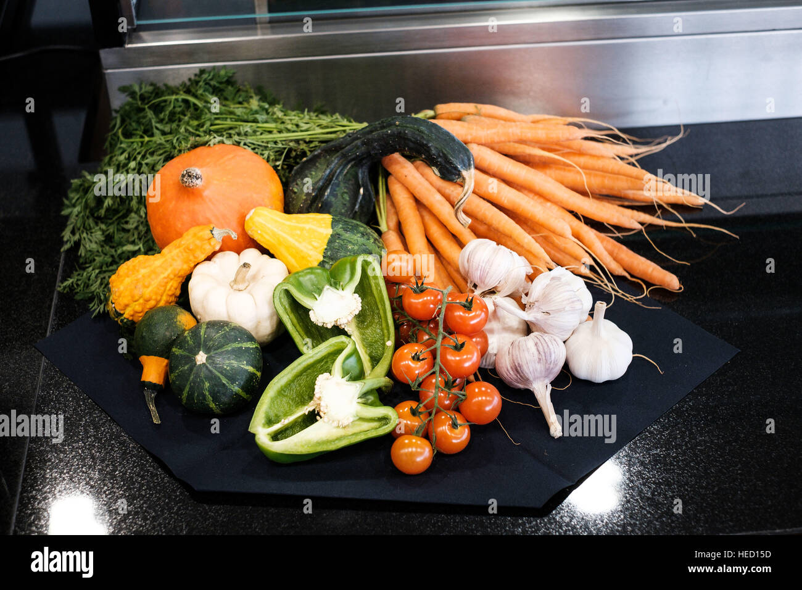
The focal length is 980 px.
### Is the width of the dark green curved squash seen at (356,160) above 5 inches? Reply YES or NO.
NO

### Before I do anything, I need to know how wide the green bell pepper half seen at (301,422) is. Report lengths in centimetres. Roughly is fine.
Best guess: 7 centimetres.

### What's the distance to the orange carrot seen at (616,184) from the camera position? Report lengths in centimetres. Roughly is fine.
About 92 centimetres.

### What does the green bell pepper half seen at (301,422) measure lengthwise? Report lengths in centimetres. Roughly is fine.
It's 10 centimetres long.

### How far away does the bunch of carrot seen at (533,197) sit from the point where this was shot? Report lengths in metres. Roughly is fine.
I'd say 0.90 metres.

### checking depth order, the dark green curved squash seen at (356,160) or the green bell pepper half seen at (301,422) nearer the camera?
The green bell pepper half is nearer the lens.

